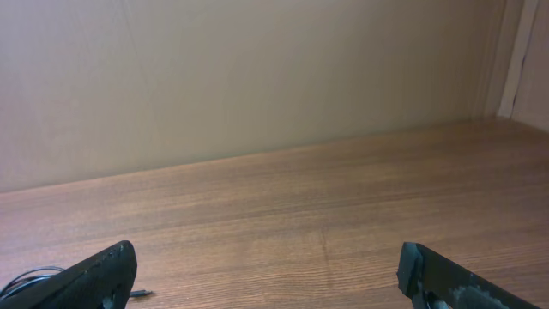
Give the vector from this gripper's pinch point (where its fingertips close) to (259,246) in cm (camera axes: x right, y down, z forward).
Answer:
(-1.6, 8.8, 27.0)

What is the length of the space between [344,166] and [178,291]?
34.8 centimetres

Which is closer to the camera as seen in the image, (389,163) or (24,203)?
(389,163)

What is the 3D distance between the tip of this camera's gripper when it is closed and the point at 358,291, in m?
0.236

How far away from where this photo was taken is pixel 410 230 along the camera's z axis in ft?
1.154

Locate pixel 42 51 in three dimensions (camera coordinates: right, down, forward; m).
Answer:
(-0.449, -0.199, 0.539)

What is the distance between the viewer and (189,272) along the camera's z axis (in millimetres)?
341

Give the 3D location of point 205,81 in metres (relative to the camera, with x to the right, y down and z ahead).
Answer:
(-0.139, -0.149, 0.581)

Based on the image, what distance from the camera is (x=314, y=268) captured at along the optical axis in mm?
320

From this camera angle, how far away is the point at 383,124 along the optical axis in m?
0.641

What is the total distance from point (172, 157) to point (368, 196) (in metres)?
0.442

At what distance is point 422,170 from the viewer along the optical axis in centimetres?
47.2

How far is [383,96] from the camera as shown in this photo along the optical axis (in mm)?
613

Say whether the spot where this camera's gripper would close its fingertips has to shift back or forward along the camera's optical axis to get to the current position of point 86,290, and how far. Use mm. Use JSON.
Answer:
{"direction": "back", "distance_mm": 25}

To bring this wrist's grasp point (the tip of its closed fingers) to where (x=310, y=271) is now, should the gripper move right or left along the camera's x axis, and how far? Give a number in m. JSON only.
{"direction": "right", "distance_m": 0.044}

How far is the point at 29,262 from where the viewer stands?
15.88 inches

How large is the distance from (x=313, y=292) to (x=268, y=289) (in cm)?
4.9

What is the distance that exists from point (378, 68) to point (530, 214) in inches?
14.40

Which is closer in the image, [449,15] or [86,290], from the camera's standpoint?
[86,290]

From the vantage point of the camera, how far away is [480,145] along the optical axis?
1.715ft

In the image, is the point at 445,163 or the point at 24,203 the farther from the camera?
the point at 24,203

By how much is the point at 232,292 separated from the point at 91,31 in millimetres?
540

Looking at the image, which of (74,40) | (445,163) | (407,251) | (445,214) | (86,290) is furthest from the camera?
(74,40)

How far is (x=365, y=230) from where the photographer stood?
363 millimetres

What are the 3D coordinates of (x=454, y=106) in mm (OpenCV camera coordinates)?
(416, -108, 631)

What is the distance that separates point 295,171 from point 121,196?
1.134ft

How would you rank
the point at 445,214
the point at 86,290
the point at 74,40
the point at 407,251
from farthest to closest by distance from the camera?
1. the point at 74,40
2. the point at 445,214
3. the point at 407,251
4. the point at 86,290
